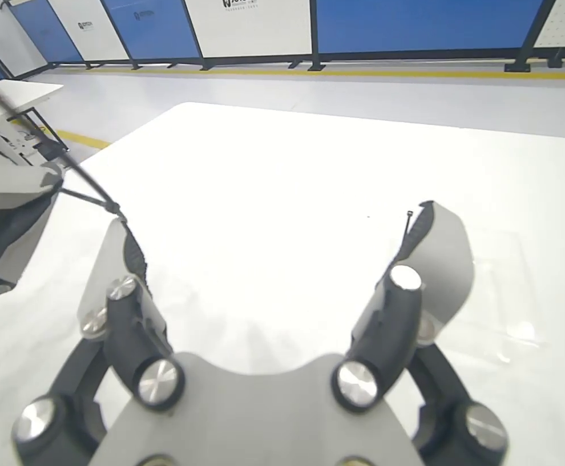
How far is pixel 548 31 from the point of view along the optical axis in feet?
4.909

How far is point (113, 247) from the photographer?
0.316 ft

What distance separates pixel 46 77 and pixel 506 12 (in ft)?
16.457

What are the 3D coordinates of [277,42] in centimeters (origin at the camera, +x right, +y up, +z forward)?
(-3.5, 175.3, 218.1)

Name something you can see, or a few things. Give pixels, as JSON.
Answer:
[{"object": "tie", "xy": [97, 191]}, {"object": "clear plastic sheet", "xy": [502, 283]}]

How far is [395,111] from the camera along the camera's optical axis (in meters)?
1.621

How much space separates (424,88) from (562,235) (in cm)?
190.2

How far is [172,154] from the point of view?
0.455 m

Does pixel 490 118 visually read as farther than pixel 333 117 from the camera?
Yes

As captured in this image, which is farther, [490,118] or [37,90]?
[490,118]

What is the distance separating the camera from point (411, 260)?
9.0 cm

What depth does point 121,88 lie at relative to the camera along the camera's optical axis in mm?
2552

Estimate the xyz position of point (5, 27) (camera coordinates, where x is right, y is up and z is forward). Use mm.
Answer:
(-3714, 2750, 2916)

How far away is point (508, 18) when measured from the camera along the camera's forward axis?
1.523m

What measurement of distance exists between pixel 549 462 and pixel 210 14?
3144 millimetres

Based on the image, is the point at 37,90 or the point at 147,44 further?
the point at 147,44

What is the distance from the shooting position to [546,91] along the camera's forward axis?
148.2 cm

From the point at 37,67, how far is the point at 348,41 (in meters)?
4.486
